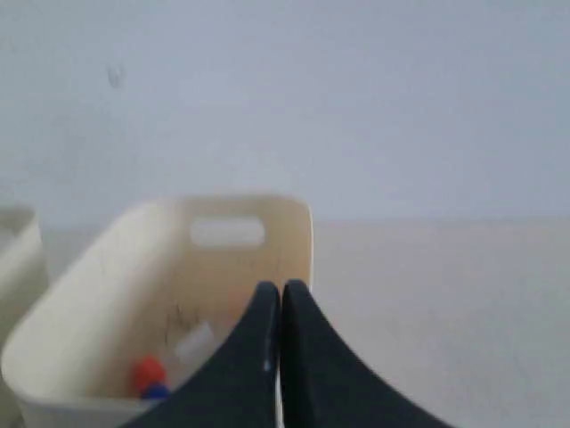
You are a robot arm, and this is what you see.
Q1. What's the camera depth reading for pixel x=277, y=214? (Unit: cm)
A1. 47.1 centimetres

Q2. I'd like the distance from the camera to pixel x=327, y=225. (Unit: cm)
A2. 72.8 centimetres

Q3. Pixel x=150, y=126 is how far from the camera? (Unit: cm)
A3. 65.0 centimetres

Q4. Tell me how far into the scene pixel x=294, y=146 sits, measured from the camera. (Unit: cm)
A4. 65.0 centimetres

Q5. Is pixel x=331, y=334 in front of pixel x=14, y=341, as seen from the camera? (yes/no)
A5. yes

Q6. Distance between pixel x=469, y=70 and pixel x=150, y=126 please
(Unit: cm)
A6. 45.5 centimetres

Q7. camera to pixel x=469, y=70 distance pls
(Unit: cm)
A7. 59.4 centimetres

